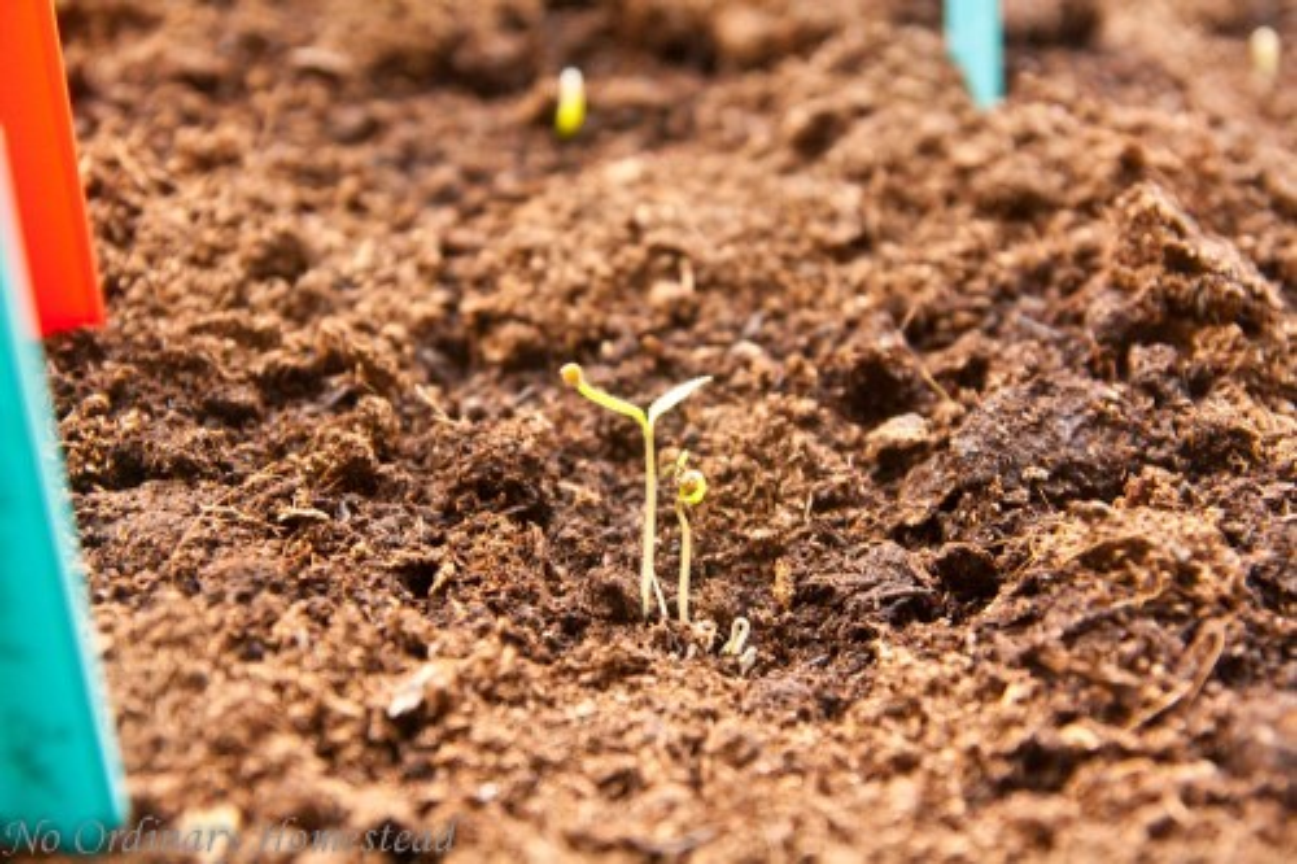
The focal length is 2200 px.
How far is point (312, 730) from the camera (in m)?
0.228
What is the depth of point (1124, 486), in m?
0.260
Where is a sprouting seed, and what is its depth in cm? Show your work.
Position in the image: (649, 463)
Endpoints: (629, 403), (662, 616)
Span in pixels = √((662 - 629)² + (616 - 403)²) = 216 px
True span ≈ 2.4 cm
Depth = focal length × true span / span in pixels = 2200 × 2.4 / 216 = 24.4 cm
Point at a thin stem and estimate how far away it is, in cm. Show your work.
Position in the image: (649, 528)
Endpoints: (647, 424), (647, 616)
Span in pixels = 616 - 424 = 192 px
True span ≈ 2.2 cm
Depth = focal length × true span / span in pixels = 2200 × 2.2 / 192 = 25.2 cm
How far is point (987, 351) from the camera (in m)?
0.286
